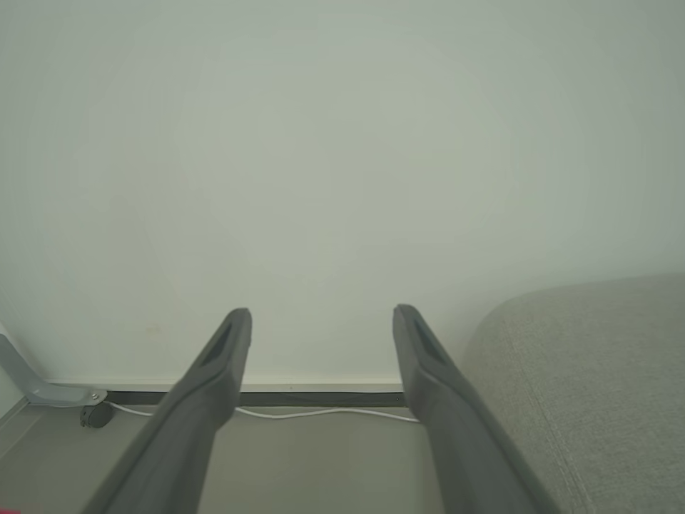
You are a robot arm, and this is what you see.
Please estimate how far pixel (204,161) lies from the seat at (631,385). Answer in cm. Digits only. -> 53.8
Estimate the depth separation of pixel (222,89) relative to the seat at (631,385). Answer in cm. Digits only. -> 21.4
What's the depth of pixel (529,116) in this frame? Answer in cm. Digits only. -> 45.1
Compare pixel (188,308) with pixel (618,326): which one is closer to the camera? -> pixel (618,326)
